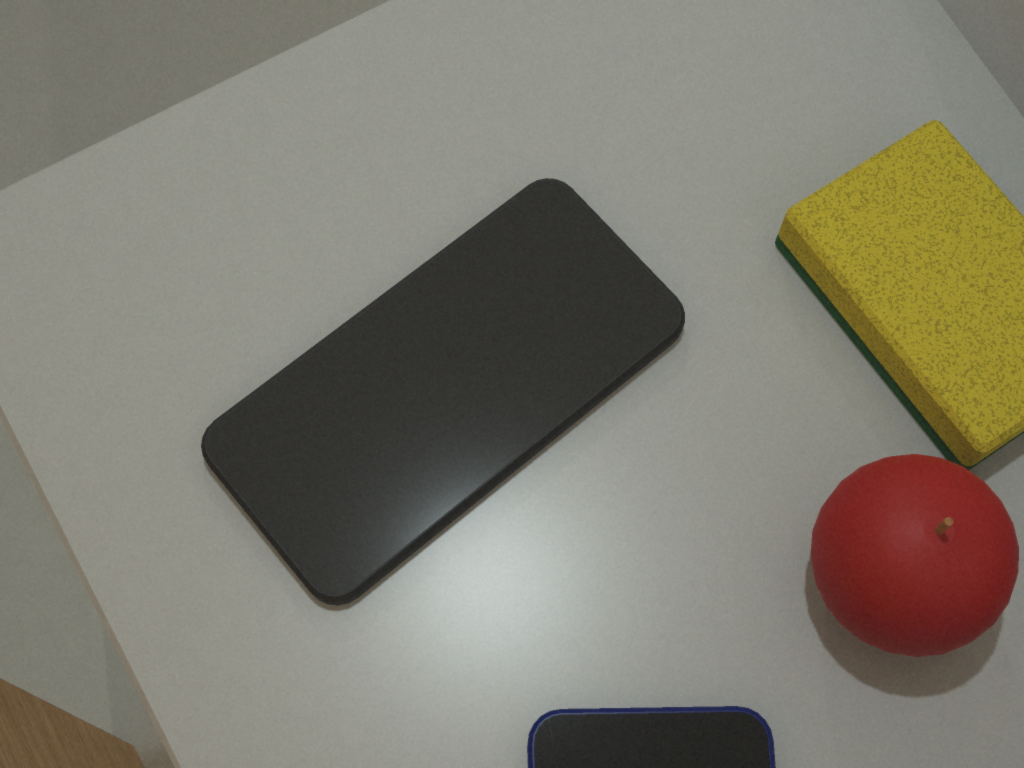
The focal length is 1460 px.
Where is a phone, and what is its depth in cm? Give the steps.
Pixel: (441, 389)
Edges: (260, 529), (621, 239)
Span in the image = sqrt((621 - 260)**2 + (529 - 239)**2) = 463 px
True span ~ 15.8 cm
Distance = focal length * true span / span in the image = 1460 * 15.8 / 463 = 49.8 cm
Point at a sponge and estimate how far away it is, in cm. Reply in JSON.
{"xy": [924, 285], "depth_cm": 48.4}
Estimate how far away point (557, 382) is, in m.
0.489
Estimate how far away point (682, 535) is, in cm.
47.9
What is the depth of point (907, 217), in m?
0.493
